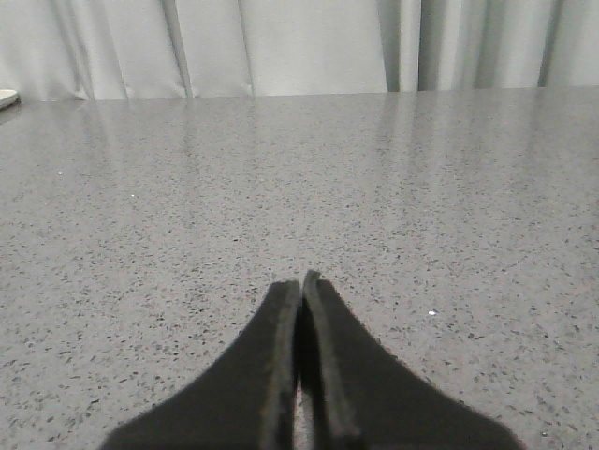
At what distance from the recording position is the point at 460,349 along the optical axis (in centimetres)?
20.5

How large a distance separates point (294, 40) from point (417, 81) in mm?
191

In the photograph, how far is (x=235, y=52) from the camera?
0.63 metres

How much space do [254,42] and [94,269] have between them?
1.506ft

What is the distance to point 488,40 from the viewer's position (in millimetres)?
670

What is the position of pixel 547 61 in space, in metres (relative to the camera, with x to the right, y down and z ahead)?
(0.367, -0.211, 0.686)

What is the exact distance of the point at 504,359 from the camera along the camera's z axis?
20.0 centimetres

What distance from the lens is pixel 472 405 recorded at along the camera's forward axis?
0.18 meters

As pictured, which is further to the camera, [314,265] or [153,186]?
[153,186]

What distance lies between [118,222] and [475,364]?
0.807ft

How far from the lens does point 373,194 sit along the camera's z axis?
35.4cm

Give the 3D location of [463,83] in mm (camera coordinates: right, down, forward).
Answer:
(241, -177, 682)

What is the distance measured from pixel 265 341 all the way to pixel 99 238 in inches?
9.96

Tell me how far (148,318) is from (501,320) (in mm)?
173

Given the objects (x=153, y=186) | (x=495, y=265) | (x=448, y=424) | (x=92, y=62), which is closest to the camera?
(x=448, y=424)

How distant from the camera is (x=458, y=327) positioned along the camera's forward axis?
0.715 ft

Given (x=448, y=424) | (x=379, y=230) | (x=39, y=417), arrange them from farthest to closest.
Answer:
(x=379, y=230), (x=39, y=417), (x=448, y=424)

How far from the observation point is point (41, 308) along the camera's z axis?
0.24 m

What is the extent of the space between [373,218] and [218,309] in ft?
0.43

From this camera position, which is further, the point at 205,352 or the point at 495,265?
the point at 495,265

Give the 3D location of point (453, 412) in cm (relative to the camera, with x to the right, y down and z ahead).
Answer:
(2.1, 2.9, 6.4)

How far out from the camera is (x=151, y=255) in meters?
0.28

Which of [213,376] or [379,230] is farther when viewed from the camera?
[379,230]
